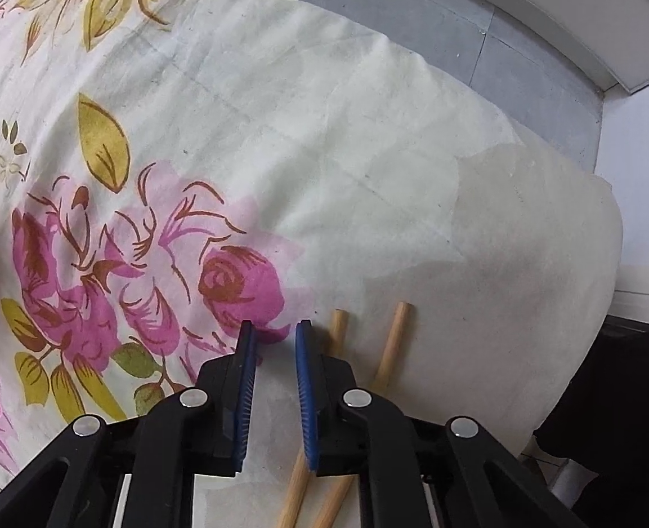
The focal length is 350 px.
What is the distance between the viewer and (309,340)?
0.11m

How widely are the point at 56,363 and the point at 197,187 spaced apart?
113mm

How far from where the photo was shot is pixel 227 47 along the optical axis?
121 millimetres

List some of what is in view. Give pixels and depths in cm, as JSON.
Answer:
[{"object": "floral tablecloth", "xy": [336, 132], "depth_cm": 12.4}]

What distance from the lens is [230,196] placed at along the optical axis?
0.12 metres

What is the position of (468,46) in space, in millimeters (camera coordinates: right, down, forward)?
(243, -339, 442)

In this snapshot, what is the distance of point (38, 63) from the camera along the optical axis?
0.388 ft

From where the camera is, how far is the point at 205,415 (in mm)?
74

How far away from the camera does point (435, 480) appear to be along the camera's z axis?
6.9 cm

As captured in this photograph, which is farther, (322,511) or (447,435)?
(322,511)

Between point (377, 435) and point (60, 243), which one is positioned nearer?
point (377, 435)

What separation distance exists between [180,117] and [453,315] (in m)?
0.13

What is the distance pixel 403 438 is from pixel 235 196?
0.10 meters

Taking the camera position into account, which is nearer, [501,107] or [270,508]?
[270,508]

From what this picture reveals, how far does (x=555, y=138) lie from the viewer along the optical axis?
17.89 inches

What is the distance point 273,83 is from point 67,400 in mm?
176

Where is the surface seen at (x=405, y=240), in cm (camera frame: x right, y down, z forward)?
(3.0, -0.8, 12.6)

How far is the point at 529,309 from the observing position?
0.13m
